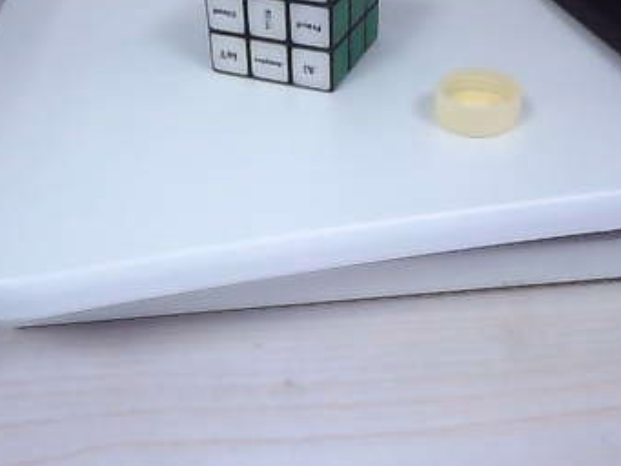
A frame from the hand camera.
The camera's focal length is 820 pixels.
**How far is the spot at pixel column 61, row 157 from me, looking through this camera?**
0.320 meters

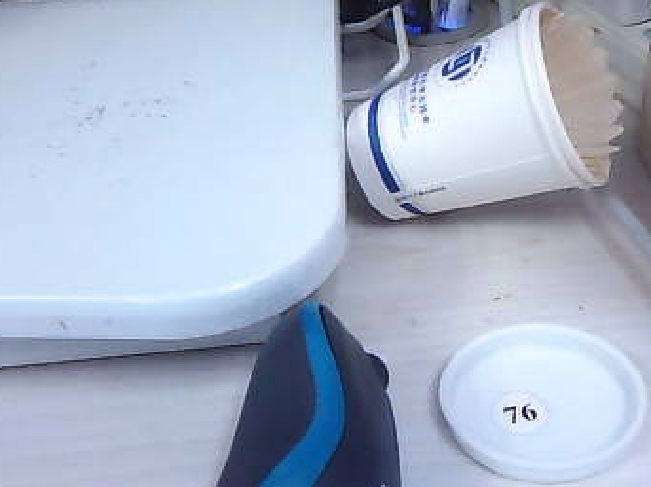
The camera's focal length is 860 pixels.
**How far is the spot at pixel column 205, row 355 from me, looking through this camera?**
0.326 meters

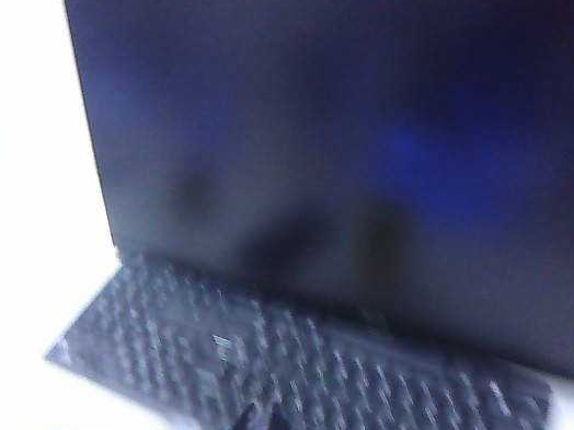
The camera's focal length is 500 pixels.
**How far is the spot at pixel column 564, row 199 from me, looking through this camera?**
0.291 meters

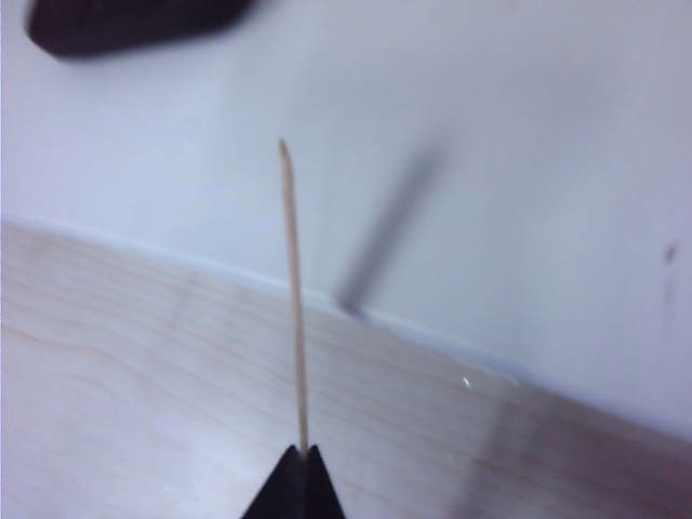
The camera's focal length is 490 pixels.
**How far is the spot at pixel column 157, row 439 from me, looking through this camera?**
0.187 meters

